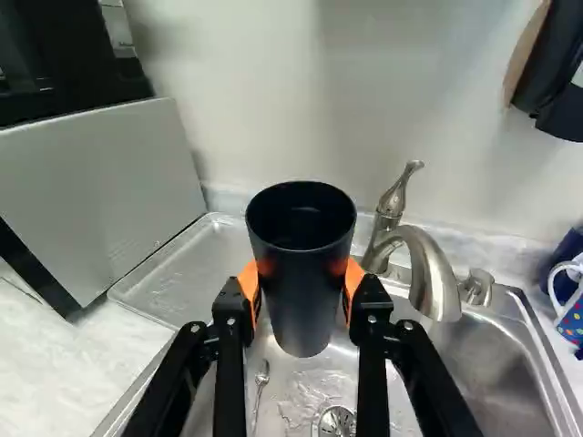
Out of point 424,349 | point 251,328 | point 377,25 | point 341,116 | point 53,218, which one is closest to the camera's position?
point 424,349

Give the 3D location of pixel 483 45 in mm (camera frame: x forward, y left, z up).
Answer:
(321, -282, 280)

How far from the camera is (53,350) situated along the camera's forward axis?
347mm

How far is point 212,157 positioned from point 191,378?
59.3 centimetres

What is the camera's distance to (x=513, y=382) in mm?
361

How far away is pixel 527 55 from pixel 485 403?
605 mm

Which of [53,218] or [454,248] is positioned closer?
[53,218]

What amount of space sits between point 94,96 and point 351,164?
483 millimetres

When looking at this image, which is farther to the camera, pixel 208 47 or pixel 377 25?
pixel 208 47

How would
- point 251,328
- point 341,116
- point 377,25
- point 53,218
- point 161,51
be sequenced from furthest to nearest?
point 161,51
point 341,116
point 377,25
point 53,218
point 251,328

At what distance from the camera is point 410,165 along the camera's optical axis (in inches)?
12.78

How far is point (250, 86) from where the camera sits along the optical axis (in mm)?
468

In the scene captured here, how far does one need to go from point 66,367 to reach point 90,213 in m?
0.25

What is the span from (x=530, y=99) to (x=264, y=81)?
0.46 m

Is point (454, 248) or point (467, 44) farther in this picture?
point (454, 248)

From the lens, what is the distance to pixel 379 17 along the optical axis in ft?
1.12

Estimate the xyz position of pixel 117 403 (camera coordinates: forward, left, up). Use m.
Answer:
(0.294, 0.252, -0.244)

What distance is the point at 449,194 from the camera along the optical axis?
45.9 centimetres

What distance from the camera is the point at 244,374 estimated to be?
103 mm

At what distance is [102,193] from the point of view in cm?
37.3

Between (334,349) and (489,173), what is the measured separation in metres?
0.52

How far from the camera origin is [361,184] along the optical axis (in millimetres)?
510

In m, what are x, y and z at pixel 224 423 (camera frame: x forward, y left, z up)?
(0.080, 0.028, -0.072)
